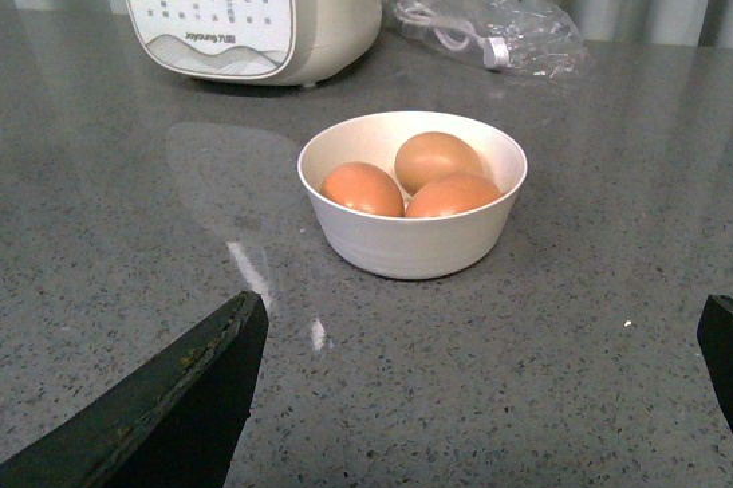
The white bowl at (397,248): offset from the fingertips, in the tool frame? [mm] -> left by 23 mm, down by 78 mm, forward by 124 mm
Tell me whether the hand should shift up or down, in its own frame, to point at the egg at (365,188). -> down
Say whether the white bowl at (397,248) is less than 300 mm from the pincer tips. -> yes
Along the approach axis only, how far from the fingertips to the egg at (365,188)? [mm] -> 154 mm
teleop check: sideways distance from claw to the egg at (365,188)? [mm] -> left by 41 mm
